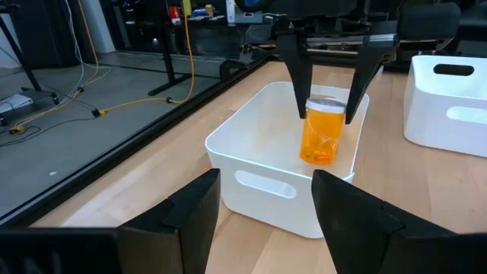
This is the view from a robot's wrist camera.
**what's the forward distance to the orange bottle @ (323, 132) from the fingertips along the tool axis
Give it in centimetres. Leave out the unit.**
14.8

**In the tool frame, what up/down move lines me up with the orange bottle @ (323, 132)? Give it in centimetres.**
down: 2.5

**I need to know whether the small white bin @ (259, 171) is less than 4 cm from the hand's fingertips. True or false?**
false

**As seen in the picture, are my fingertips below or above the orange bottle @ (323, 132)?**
below

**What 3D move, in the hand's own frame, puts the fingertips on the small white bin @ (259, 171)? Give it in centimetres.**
right: 0.1, down: 4.2, forward: 9.1

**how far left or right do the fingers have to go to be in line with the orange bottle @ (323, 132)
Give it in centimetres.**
right: 7.1

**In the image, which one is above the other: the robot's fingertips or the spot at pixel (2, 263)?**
the robot's fingertips

